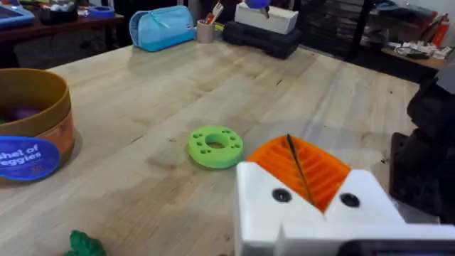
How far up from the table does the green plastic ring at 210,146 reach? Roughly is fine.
2cm
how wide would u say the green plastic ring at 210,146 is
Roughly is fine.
9cm
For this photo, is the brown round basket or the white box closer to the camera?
The brown round basket
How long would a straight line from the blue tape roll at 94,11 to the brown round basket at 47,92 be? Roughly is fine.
112cm
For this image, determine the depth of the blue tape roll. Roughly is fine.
128cm
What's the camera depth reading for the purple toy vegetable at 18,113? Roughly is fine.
36cm
